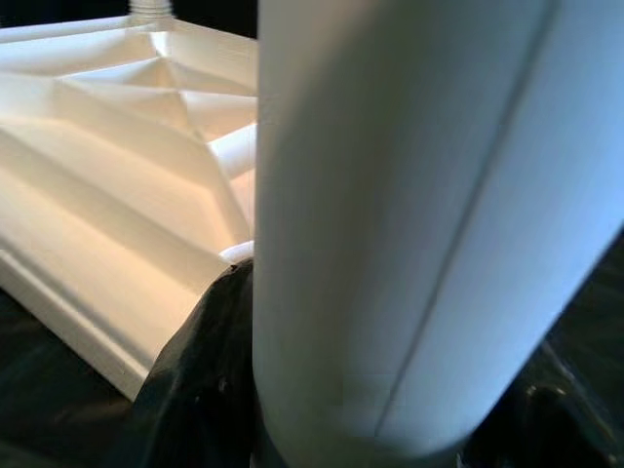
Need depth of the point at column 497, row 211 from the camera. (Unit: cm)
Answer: 5.0
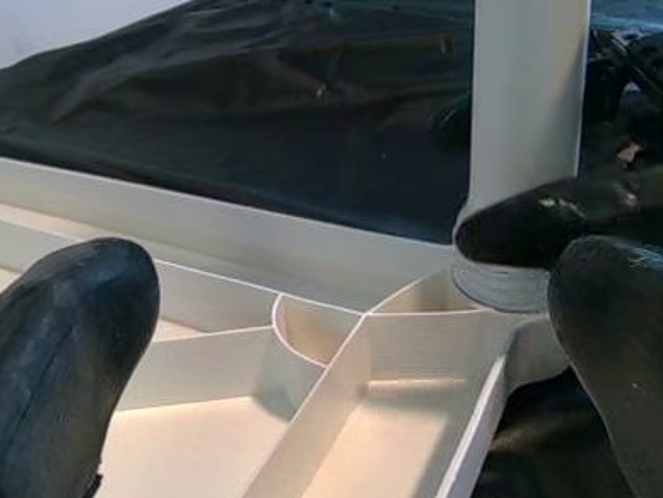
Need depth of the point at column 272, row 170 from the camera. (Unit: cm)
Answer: 41.0
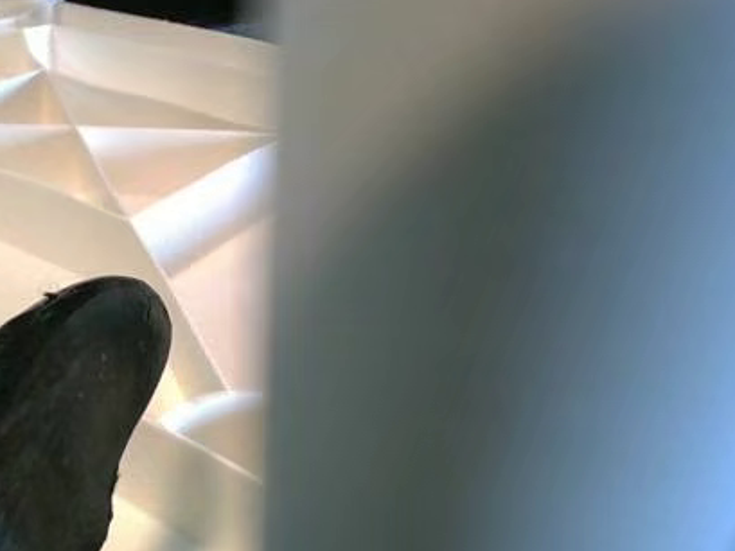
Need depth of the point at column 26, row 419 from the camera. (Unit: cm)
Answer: 6.2
